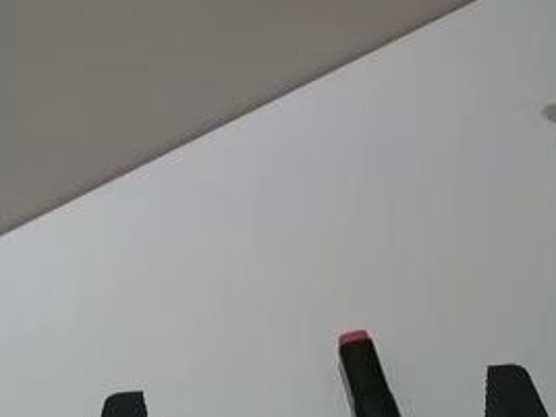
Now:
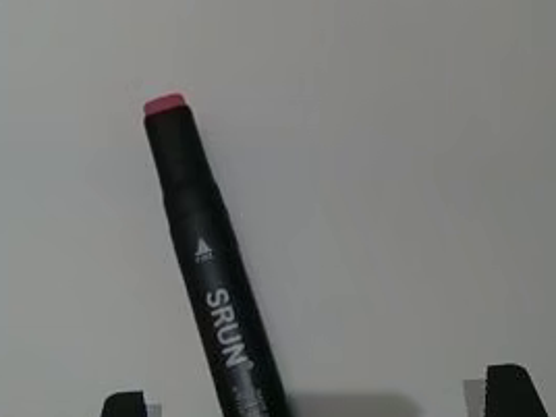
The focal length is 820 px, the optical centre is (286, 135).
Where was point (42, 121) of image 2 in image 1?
[259, 347]
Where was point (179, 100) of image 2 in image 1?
[364, 334]
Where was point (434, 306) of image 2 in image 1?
out of view
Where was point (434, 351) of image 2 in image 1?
out of view
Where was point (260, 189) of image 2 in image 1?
[423, 406]
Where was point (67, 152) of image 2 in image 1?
[277, 370]
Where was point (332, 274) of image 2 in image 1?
out of view
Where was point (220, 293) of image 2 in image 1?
out of view
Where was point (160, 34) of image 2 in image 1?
[346, 292]
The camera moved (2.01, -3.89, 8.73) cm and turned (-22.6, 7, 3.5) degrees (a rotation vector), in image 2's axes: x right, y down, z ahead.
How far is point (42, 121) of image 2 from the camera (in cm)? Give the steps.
Match in image 1: (259, 347)
Lens distortion: small
Corrected for the turn = (259, 347) rotated by (22.6, -7, -3.5) degrees = (161, 23)
Disparity in x = 161 - 42 = 119 px
Pixels from centre = 161 - 286 = -125 px
Depth = (focal length * move right - pixels from centre * move ahead) / disparity = (820 * 2.01 - (-125) * 8.73) / 119 = (1648.2 - (-1091.25)) / 119 = 2739.45 / 119 = 23.0 cm
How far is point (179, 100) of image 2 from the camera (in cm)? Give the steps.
Match in image 1: (364, 334)
Lens distortion: small
Corrected for the turn = (364, 334) rotated by (22.6, -7, -3.5) degrees = (264, 3)
Disparity in y = 3 - 100 = -97 px
Pixels from centre = 3 - 135 = -132 px
Depth = (focal length * move down - pixels from centre * move ahead) / disparity = (820 * (-3.89) - (-132) * 8.73) / (-97) = (-3189.8 - (-1152.36)) / (-97) = -2037.44 / (-97) = 21.0 cm
